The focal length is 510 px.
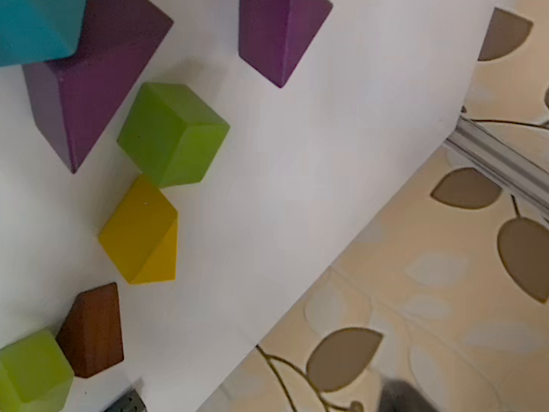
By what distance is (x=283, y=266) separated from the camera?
0.543 meters

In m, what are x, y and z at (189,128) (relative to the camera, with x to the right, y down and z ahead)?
(-0.034, -0.028, 0.194)

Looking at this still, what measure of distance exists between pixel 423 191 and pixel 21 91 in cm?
69.3

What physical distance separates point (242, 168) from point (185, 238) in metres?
0.056

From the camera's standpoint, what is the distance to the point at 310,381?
0.731 metres

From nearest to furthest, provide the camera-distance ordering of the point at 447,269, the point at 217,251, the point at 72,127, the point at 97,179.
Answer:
the point at 72,127, the point at 97,179, the point at 217,251, the point at 447,269

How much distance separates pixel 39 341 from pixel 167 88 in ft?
0.484

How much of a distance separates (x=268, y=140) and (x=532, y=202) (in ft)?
1.794

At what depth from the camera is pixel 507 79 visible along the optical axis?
64.0cm

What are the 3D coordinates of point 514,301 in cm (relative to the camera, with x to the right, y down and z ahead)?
(28.4, 10.2, 73.6)

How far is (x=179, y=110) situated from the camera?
7.76 inches

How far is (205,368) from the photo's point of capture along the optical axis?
572 millimetres

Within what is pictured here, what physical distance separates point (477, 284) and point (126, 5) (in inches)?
26.80

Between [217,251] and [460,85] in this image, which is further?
[460,85]

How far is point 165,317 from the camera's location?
1.278ft

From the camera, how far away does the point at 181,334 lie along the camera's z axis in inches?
17.43

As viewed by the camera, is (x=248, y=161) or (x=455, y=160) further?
(x=455, y=160)

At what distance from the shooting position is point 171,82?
0.702 feet

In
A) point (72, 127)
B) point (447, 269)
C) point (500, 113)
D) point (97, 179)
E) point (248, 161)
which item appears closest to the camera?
point (72, 127)

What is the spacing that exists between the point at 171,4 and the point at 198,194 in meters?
0.137

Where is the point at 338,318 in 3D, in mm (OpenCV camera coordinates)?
(76, 137, 750)

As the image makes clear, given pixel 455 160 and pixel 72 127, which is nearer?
pixel 72 127

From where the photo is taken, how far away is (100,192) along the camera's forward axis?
226 millimetres
